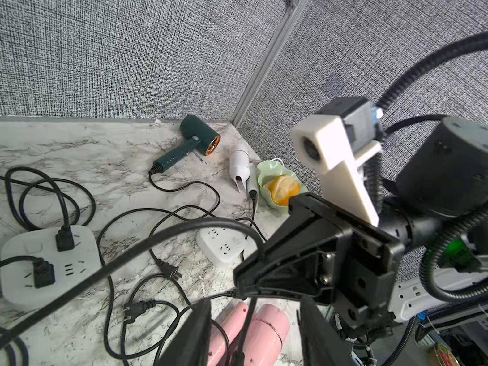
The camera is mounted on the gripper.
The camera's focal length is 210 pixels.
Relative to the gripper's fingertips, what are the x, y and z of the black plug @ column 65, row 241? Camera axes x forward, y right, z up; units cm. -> (19.7, -26.4, -1.9)
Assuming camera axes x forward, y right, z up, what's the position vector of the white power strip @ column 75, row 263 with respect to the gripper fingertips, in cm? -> (20.2, -25.4, -5.0)
